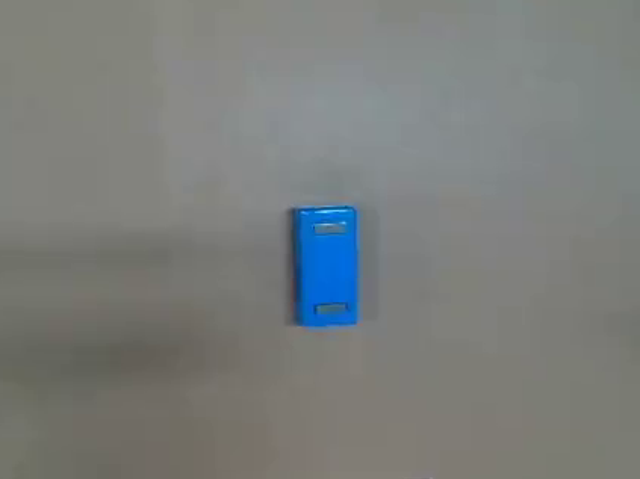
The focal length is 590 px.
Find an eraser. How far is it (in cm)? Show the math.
Position in the image: (326, 268)
Edge pixels: (326, 206), (326, 327)
Size in the image = 327 - 206 = 121 px
Physical size ~ 11.0 cm
Distance from the camera = focal length * physical size / size in the image = 590 * 11.0 / 121 = 53.6 cm
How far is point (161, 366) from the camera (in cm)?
56.1
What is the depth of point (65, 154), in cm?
52.3
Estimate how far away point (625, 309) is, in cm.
57.4
